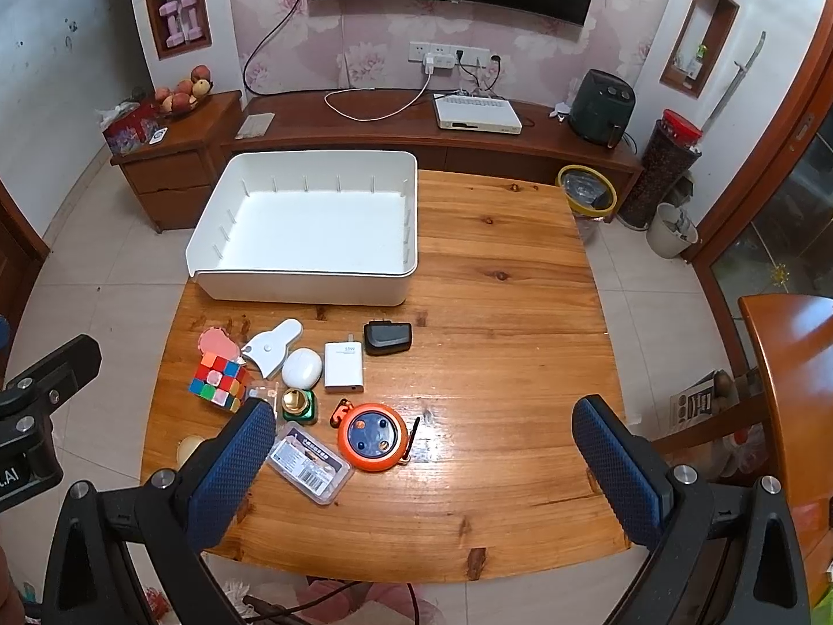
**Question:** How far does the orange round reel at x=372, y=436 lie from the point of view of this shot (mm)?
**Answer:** 352 millimeters

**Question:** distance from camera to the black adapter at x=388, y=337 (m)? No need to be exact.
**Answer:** 0.43 meters

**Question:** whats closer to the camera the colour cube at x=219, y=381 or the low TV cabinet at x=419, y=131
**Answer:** the colour cube

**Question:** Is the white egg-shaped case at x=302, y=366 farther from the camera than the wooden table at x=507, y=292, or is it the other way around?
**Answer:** the wooden table

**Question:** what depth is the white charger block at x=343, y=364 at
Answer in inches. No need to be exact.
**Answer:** 16 inches

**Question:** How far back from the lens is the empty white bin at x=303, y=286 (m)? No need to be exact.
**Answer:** 0.42 meters

